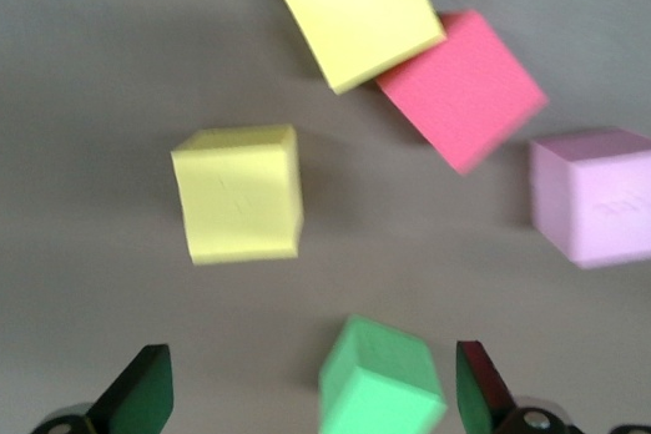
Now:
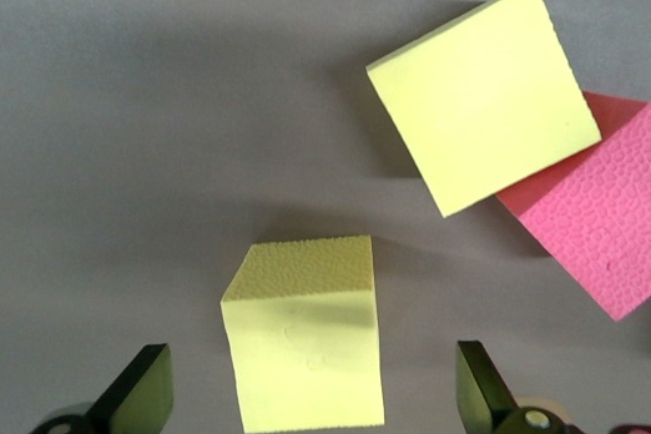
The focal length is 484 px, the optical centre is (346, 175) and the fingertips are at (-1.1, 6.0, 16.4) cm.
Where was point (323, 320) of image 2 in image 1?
[247, 169]
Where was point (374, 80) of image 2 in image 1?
out of view
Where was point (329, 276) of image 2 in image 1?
[253, 138]
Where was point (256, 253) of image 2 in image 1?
[202, 132]
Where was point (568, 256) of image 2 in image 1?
[421, 122]
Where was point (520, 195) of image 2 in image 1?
[392, 81]
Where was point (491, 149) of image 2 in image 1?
[367, 41]
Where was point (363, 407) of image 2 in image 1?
[278, 239]
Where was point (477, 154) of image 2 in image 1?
[356, 45]
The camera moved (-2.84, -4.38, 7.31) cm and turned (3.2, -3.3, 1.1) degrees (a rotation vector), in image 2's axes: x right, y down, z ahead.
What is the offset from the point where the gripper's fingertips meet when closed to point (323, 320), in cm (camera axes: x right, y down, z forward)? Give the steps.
In image 1: (247, 169)
Lens distortion: small
Without the rotation = (247, 169) rotated by (-3.2, 3.3, -1.1) degrees = (276, 198)
Parallax in y = 198 − 320 = -122 px
Pixels from centre = 198 − 175 = 23 px
Depth = (focal length × move down − pixels from centre × move ahead) ÷ parallax = (484 × (-4.38) − 23 × 7.31) ÷ (-122) = (-2119.92 − 168.13) ÷ (-122) = -2288.05 ÷ (-122) = 18.8 cm
Right of the camera = (x − centre x) × depth ÷ focal length = (323 − 346) × 18.8 ÷ 484 = -0.9 cm
Down from the camera = (y − centre y) × depth ÷ focal length = (320 − 175) × 18.8 ÷ 484 = 5.6 cm
Offset = (right, down, depth) − fingertips = (-0.9, 5.6, 18.8) − (-1.1, 6.0, 16.4) = (0.2, -0.4, 2.4) cm
Between the fingers? no
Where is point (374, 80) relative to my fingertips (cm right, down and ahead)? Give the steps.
In image 1: out of view, so can't triangulate
Depth by eye ≈ 16.9 cm
Right of the camera = (x − centre x) × depth ÷ focal length = (374 − 346) × 16.9 ÷ 484 = 1.0 cm
Down from the camera = (y − centre y) × depth ÷ focal length = (80 − 175) × 16.9 ÷ 484 = -3.3 cm
Offset = (right, down, depth) − fingertips = (1.0, -3.3, 16.9) − (-1.1, 6.0, 16.4) = (2.1, -9.3, 0.5) cm
Between the fingers? no
